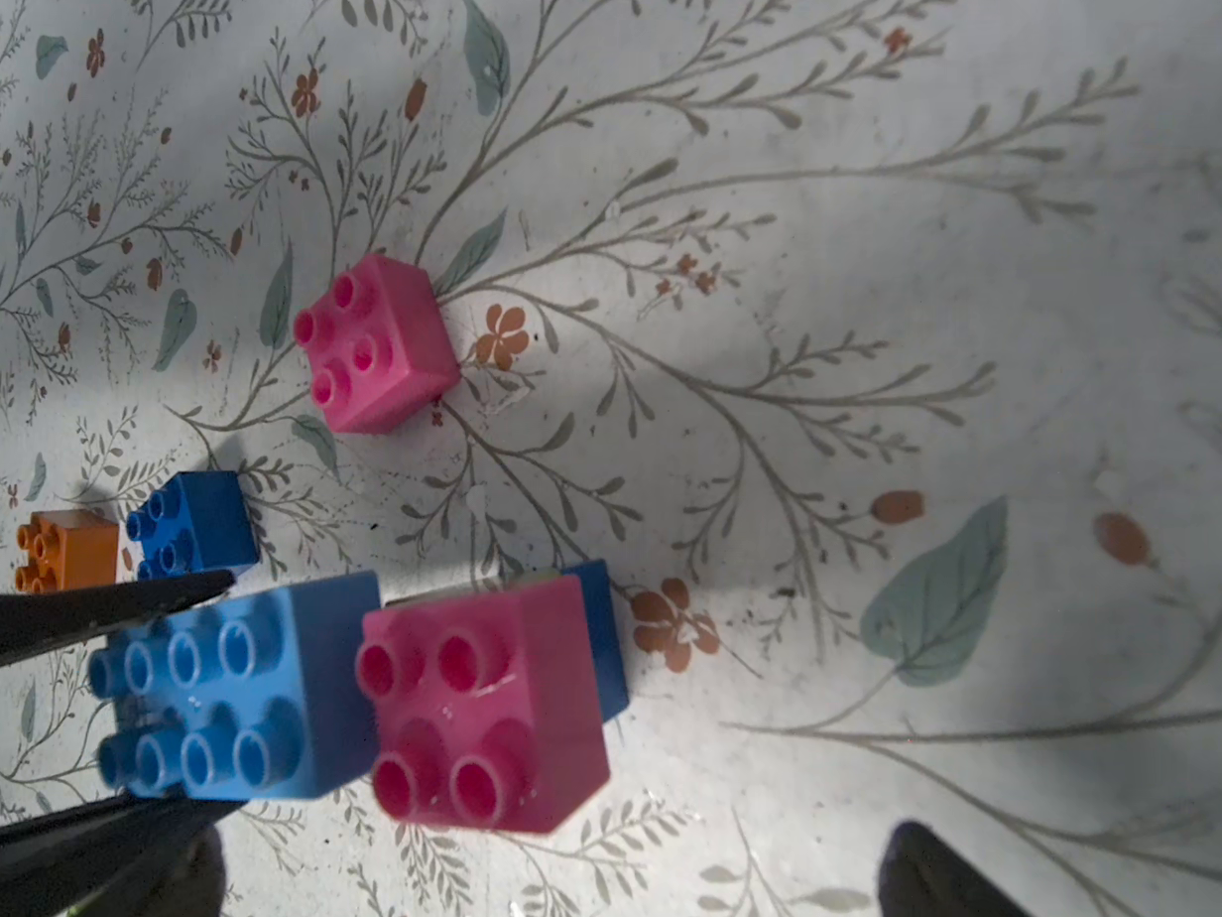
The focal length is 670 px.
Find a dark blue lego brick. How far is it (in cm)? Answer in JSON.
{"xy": [186, 527], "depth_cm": 20.8}
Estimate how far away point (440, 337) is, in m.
0.172
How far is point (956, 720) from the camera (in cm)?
11.5
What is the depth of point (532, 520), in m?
0.161
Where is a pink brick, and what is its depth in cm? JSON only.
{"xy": [372, 336], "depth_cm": 15.6}
